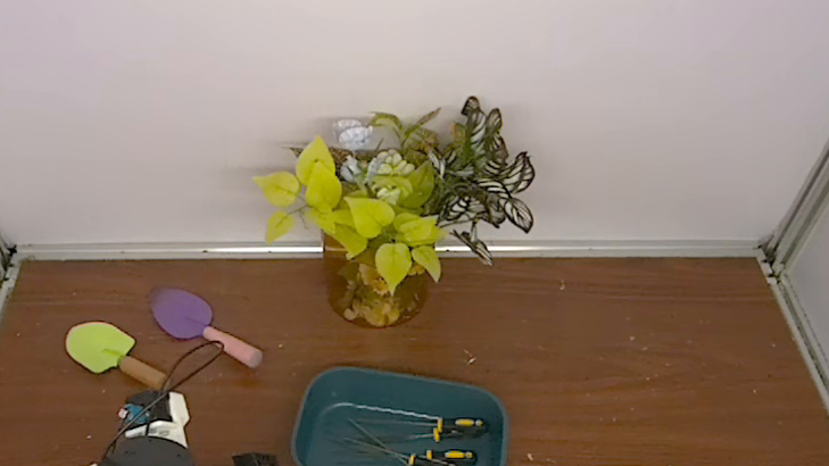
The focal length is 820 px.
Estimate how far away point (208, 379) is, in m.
1.100
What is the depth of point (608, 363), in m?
1.123
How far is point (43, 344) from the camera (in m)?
1.134
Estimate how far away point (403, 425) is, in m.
1.043
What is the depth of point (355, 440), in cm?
102.4
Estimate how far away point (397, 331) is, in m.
1.152
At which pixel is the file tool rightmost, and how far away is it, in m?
(456, 425), 1.010 m
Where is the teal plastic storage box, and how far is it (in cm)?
(413, 449), 100.9 cm
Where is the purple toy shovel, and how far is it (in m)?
(182, 314), 1.171 m
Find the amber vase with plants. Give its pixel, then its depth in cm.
(378, 263), 96.5 cm
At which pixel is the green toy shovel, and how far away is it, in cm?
(98, 347), 113.4 cm
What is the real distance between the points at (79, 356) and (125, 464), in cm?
57.3
